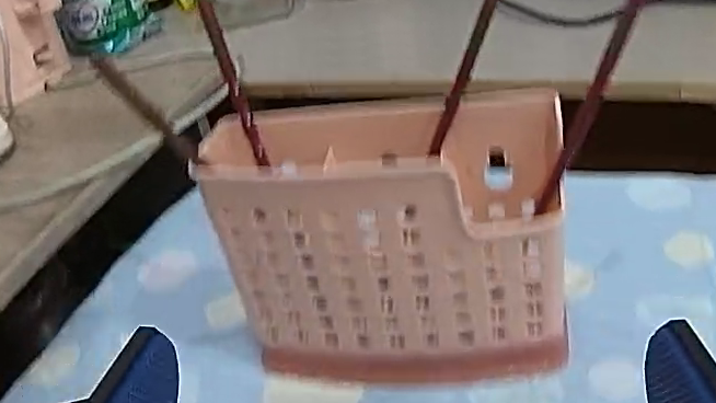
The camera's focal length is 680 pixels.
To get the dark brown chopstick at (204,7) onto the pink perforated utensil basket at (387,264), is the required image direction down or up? Down
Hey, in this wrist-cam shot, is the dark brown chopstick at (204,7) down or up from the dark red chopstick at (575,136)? Up
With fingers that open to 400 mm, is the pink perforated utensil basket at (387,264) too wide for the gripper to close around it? No
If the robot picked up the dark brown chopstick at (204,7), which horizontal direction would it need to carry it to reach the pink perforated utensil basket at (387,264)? Right
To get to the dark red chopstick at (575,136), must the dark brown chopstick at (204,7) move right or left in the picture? Right
